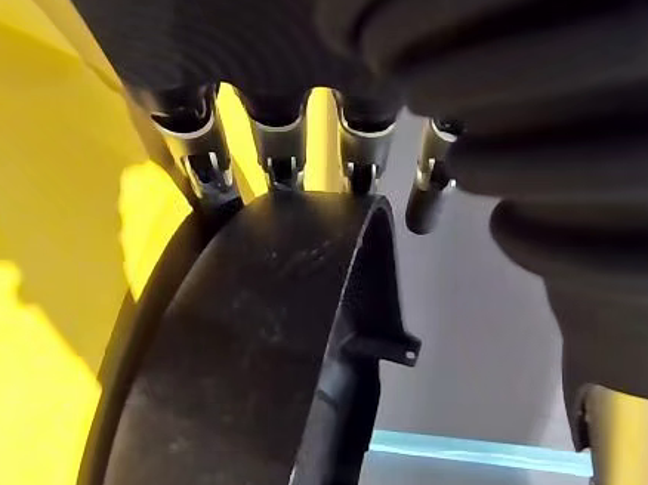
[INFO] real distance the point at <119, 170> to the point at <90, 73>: 2.2 cm.
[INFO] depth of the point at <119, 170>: 12.0 cm.
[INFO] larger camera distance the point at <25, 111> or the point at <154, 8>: The point at <25, 111>.
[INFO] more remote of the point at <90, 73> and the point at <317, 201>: The point at <317, 201>.
